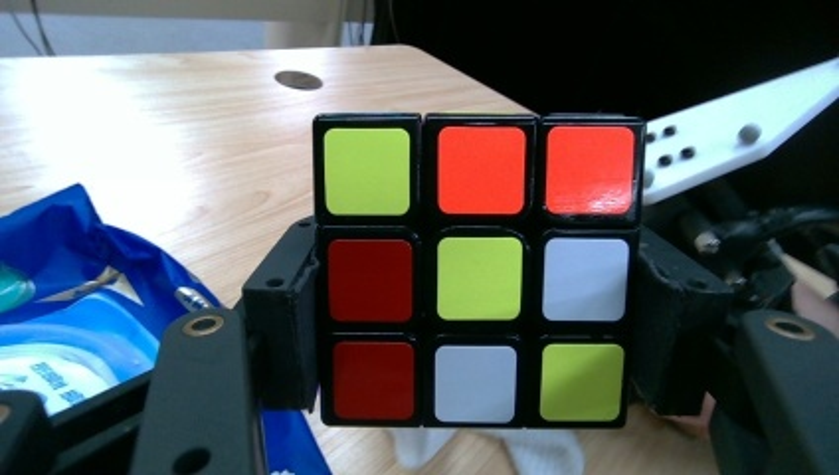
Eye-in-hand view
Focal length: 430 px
| depth at the cube (centimeters) | 8.3 |
| the cube aperture needed (centimeters) | 5.9 |
